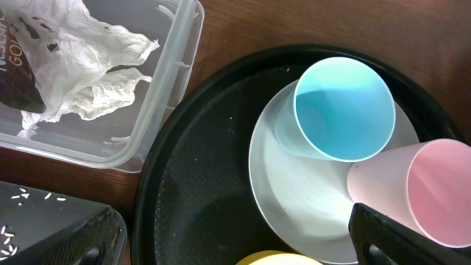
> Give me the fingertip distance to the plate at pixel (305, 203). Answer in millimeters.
about 169 mm
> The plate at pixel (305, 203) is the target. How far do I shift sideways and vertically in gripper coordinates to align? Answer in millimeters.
right by 71 mm; down by 100 mm
